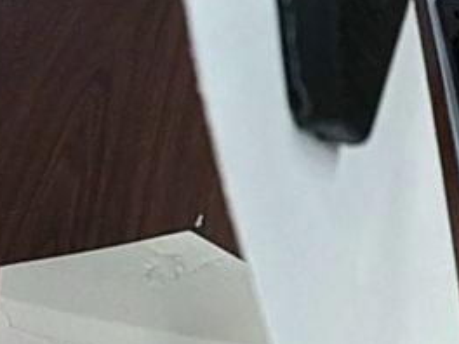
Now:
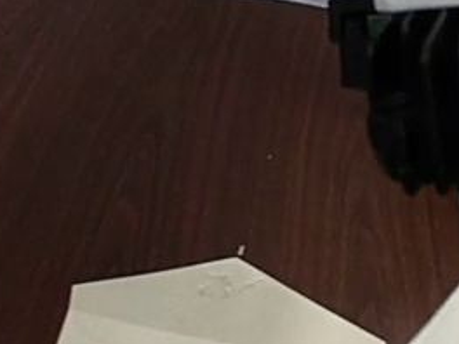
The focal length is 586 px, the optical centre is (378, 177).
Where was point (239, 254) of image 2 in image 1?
[195, 226]
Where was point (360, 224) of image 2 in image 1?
hidden
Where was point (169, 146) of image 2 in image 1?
[118, 100]
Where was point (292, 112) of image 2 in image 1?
hidden
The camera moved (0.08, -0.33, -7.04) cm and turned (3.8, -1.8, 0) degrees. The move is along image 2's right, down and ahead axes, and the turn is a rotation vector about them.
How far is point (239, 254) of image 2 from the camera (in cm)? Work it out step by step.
Match in image 1: (195, 226)
Lens distortion: too large to triangulate
Depth ≈ 42.1 cm
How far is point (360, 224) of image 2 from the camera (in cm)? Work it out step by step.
Match in image 1: hidden, so can't triangulate
Depth ≈ 46.9 cm
